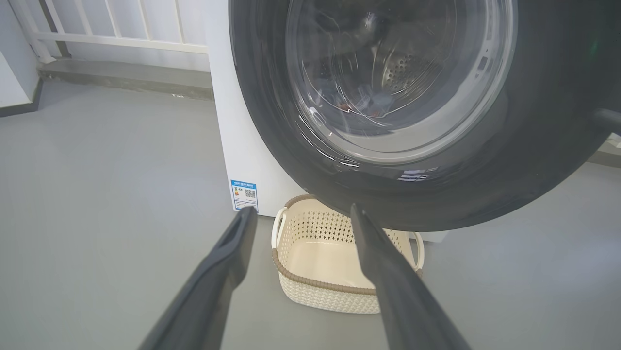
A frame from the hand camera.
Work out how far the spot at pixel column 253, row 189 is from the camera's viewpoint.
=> About 0.579m.
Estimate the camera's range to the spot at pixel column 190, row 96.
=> About 1.160m.
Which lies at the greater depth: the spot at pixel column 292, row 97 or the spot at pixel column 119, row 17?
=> The spot at pixel column 119, row 17.
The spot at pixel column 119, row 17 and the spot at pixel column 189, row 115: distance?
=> About 0.675m.
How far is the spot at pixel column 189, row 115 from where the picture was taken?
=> About 1.031m.
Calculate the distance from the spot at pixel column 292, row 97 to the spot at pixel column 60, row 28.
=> About 1.565m.
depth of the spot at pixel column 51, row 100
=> About 1.047m.
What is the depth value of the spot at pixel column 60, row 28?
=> About 1.135m.
